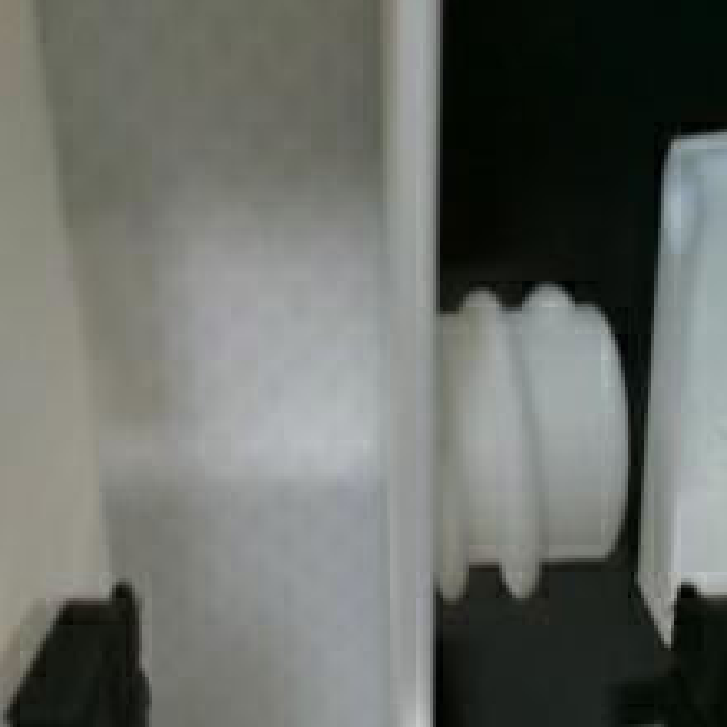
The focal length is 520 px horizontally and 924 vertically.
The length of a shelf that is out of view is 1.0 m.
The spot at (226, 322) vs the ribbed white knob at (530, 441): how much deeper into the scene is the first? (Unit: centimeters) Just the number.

3.6

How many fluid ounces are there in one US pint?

16 US fluid ounces

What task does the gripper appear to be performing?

Possibly approaching a threaded part to grasp it

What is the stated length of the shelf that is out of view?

1.0 m

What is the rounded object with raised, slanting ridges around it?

It appears to be a white threaded plastic piece, resembling a screw-top neck or a knob.

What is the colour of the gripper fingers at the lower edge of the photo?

The gripper fingers are black.

